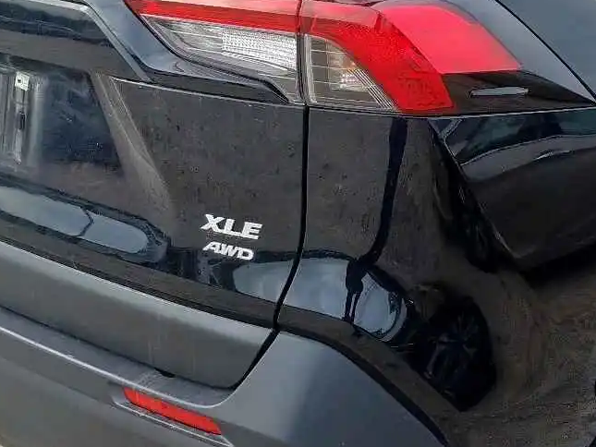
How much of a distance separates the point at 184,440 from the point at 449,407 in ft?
1.40

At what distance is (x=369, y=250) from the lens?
1664mm

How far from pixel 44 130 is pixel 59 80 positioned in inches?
4.2

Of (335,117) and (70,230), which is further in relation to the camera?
(70,230)

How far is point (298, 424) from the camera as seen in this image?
1.68 metres

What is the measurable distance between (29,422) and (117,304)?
0.98 feet

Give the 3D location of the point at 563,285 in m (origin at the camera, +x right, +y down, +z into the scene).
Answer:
(0.45, 0.11, 1.81)

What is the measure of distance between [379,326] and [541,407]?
39 cm

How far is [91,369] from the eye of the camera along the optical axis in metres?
1.88

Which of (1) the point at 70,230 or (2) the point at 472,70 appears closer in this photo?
(2) the point at 472,70

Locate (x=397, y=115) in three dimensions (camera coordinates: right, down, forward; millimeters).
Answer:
(151, -162, 1621)

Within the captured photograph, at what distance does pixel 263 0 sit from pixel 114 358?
0.66 m

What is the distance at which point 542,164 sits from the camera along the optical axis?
5.71 feet

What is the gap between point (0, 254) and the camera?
2.07 m

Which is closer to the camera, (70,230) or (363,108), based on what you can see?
(363,108)

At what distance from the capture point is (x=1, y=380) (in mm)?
2023

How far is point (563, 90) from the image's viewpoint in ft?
5.77

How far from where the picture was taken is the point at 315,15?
162 cm

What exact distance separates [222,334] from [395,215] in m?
0.34

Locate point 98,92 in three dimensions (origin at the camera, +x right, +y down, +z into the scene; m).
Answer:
(-0.33, -0.22, 1.86)

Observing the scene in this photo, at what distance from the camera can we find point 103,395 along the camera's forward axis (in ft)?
6.12
